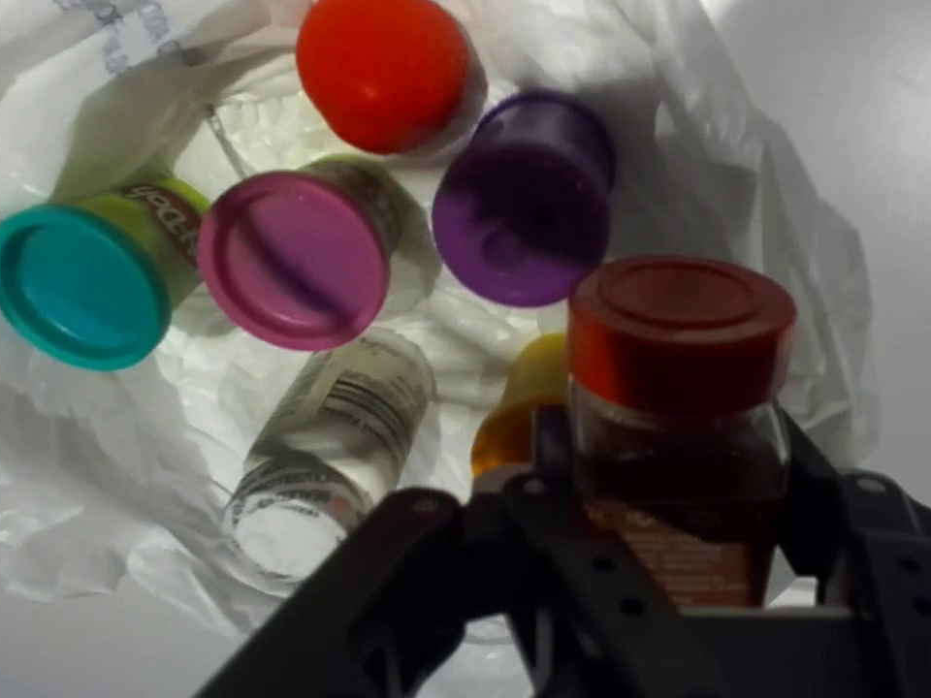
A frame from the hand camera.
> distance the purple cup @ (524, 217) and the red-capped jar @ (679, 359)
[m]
Around 0.068 metres, point to point.
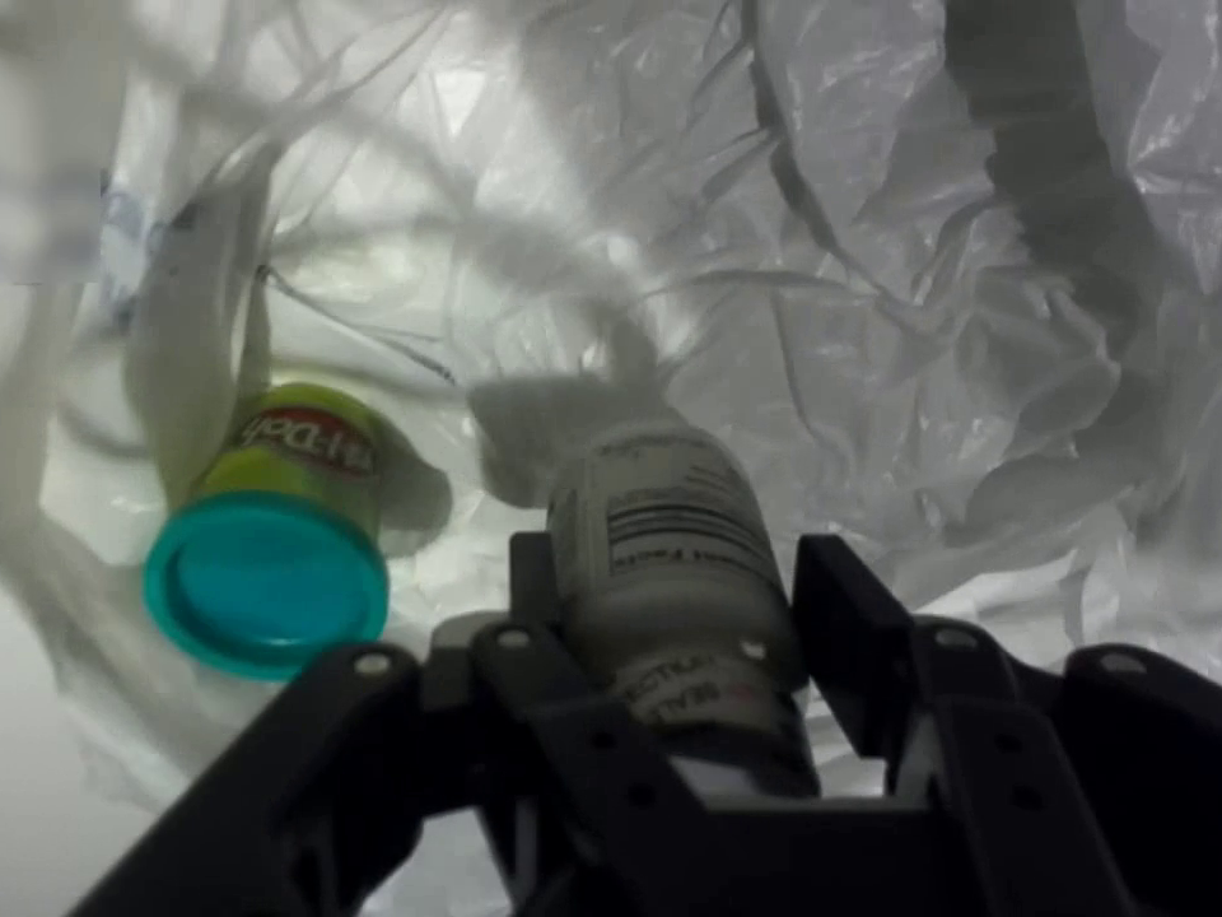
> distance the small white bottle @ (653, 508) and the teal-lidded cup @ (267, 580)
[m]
Around 0.081 metres, point to point.
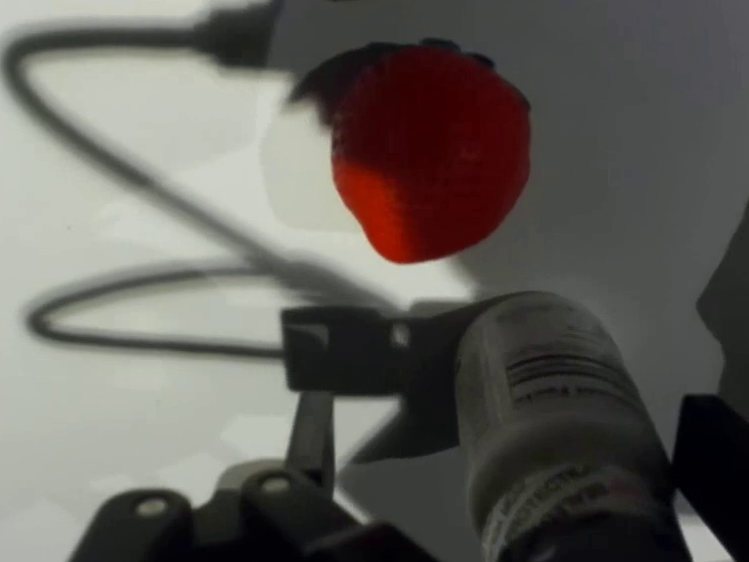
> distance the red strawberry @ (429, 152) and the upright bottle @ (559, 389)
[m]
Around 0.065 metres, point to point.
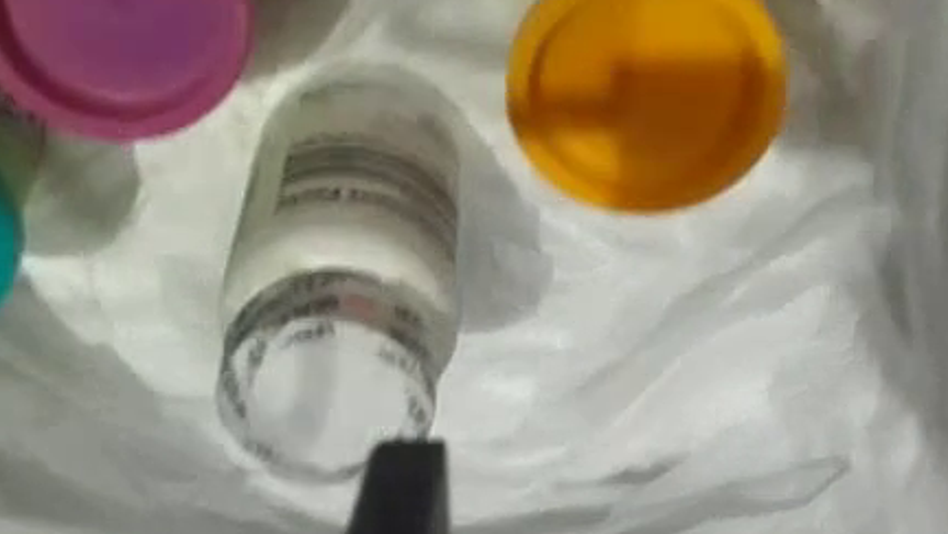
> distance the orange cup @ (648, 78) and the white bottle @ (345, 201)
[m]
Around 0.061 metres, point to point.
